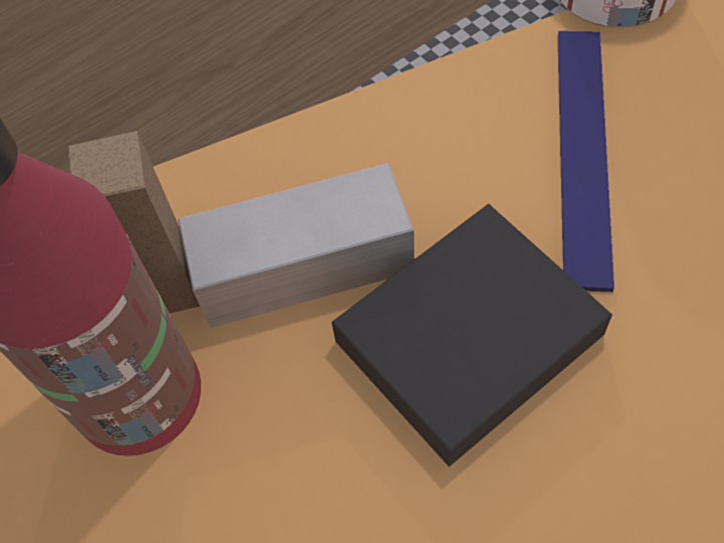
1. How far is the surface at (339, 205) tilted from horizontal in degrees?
0
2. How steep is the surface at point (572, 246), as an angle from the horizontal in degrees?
0
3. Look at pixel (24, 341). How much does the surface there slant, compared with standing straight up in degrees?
0
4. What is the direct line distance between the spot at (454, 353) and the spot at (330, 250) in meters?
0.07
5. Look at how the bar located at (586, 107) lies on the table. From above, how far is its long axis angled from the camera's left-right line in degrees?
85
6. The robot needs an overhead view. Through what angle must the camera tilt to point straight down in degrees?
30
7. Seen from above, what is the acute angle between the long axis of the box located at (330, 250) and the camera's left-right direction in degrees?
16
